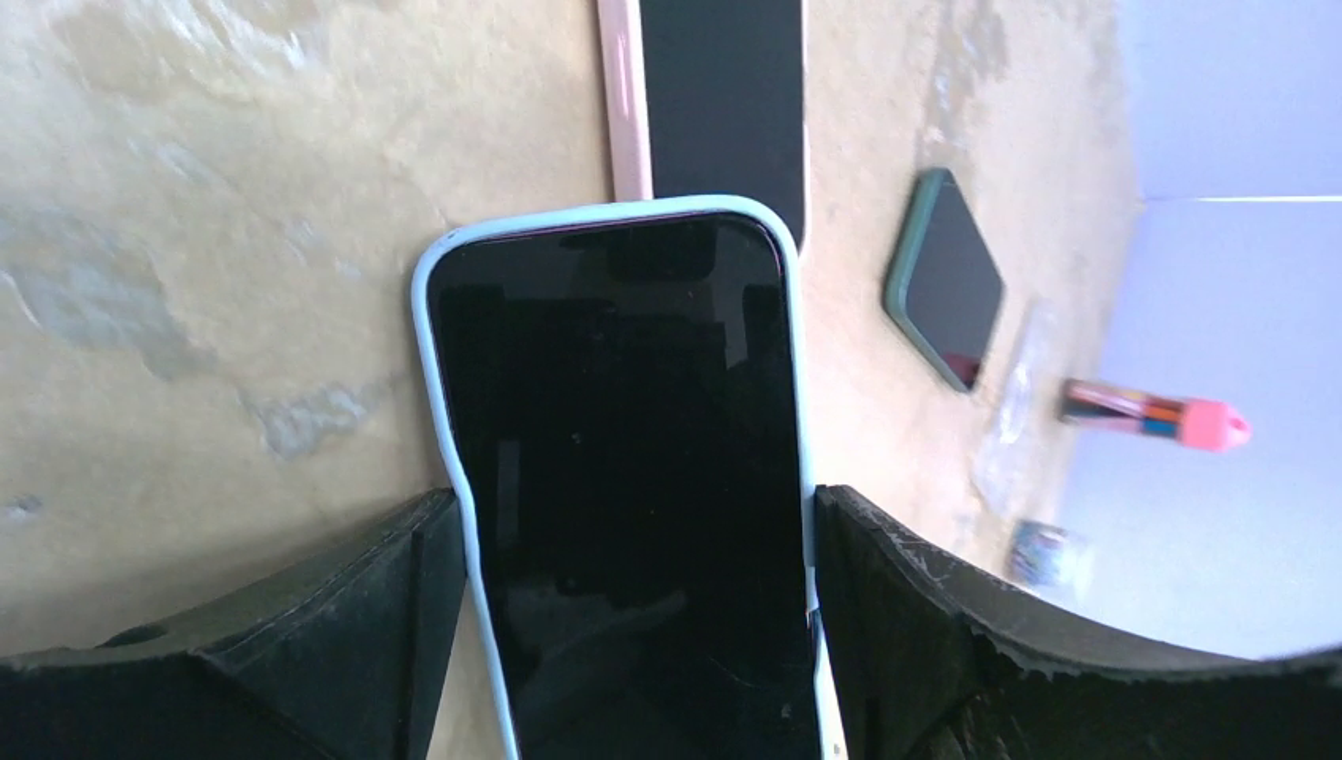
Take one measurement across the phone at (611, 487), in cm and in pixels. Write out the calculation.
Physical size ≈ 7.1 cm
Edges: (461, 499), (807, 473)
Apparent size = sqrt((807 - 461)^2 + (499 - 473)^2) = 347 px
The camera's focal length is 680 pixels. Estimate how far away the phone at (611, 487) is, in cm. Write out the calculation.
Distance = focal length * physical size / apparent size = 680 * 7.1 / 347 = 13.9 cm
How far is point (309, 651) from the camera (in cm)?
7.8
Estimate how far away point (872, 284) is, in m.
0.290
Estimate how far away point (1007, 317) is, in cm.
44.6
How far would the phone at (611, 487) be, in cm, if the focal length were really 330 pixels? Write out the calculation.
Distance = focal length * physical size / apparent size = 330 * 7.1 / 347 = 6.8 cm
